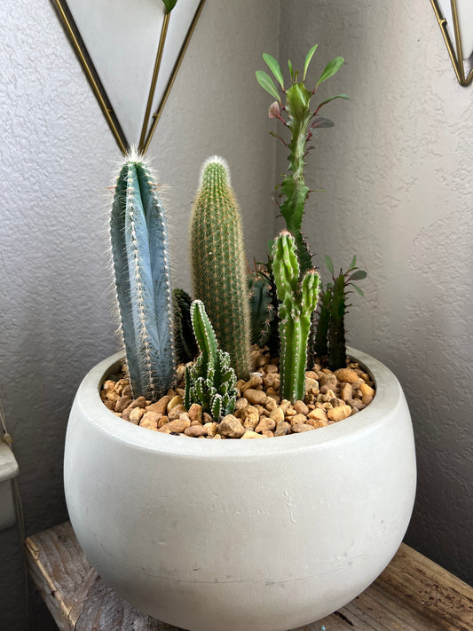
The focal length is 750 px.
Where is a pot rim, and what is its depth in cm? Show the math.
Position in the image: (241, 446)
Opposite edges: (92, 422), (393, 414)
Size in pixels = √((393 - 92)² + (422 - 414)²) = 301 px
Physical size ≈ 21.5 cm
Distance from the camera = focal length × physical size / size in pixels = 750 × 21.5 / 301 = 53.6 cm
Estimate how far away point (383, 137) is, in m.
0.740
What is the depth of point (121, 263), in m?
0.599
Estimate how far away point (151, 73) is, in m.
0.740
